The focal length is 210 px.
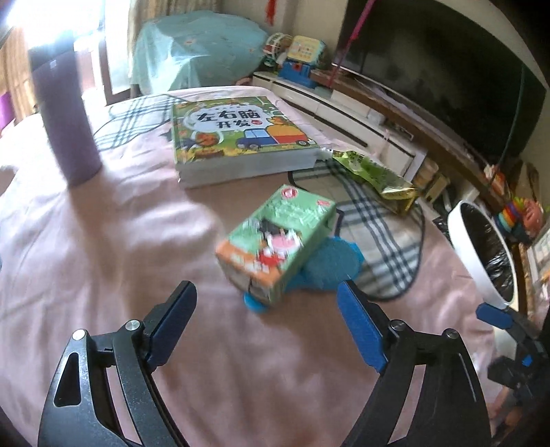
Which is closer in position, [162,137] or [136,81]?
[162,137]

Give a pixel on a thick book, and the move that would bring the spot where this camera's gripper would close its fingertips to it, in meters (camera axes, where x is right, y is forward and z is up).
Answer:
(241, 138), offset (-0.026, 0.089, 0.132)

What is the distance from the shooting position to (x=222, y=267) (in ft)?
0.457

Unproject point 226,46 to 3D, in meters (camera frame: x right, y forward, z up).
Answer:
(-0.256, 1.040, 1.211)

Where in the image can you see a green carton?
(275, 241)

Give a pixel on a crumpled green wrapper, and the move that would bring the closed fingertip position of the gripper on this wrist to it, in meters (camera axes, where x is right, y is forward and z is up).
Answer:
(375, 175), offset (0.134, 0.097, 0.095)

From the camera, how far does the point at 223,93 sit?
0.356 m

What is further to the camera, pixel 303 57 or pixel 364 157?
pixel 303 57

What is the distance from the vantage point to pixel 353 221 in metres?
0.206

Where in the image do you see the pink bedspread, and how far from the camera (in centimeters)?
[103,241], 15.1 centimeters

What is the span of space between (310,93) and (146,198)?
119.7 centimetres

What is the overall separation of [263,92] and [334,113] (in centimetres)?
79.2

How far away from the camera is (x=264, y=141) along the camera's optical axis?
22.1 cm

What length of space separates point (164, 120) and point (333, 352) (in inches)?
14.52

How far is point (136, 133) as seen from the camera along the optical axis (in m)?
0.257

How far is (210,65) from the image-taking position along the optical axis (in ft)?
3.401

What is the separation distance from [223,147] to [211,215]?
0.072 metres

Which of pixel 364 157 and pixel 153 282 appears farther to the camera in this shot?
pixel 364 157

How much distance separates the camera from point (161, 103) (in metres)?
0.316

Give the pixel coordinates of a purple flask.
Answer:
(67, 117)

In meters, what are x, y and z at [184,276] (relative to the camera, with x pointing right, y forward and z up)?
(-0.060, 0.148, -0.038)

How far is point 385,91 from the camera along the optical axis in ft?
2.931

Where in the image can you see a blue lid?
[330,268]
